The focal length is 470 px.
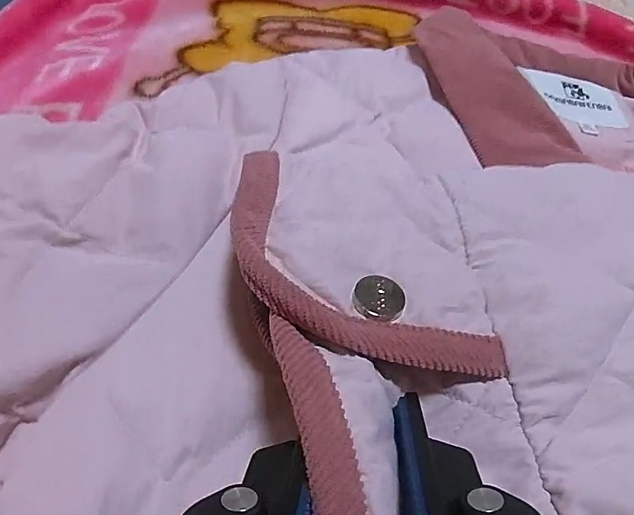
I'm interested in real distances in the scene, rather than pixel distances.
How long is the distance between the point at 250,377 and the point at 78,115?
0.203 m

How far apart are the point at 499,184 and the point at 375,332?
0.280 feet

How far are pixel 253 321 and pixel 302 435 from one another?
0.053 meters

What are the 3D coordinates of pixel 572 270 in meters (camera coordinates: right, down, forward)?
(0.083, 0.003, 0.136)

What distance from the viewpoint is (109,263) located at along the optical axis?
148mm

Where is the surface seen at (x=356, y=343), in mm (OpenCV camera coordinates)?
(9, 21, 111)

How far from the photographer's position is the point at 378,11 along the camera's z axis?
1.144ft

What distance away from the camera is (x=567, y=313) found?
0.125 metres

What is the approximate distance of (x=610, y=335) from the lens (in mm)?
122

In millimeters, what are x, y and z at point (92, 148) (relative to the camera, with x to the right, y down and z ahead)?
(-95, -47, 178)

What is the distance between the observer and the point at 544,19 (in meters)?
0.375

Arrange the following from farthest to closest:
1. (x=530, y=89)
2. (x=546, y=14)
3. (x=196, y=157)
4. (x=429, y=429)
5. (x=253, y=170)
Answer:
(x=546, y=14), (x=530, y=89), (x=196, y=157), (x=253, y=170), (x=429, y=429)

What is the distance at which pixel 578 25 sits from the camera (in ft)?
1.235

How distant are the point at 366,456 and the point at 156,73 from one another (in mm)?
265

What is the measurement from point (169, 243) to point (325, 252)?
60 mm

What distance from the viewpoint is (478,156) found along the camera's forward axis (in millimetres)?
207

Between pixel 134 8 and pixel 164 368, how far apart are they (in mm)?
311

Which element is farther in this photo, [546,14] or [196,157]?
[546,14]

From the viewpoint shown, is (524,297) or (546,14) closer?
(524,297)

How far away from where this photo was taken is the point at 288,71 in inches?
9.07

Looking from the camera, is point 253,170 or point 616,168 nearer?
point 253,170

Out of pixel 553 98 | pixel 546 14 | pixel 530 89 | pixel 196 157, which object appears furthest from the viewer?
pixel 546 14

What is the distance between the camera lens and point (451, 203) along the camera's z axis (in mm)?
154
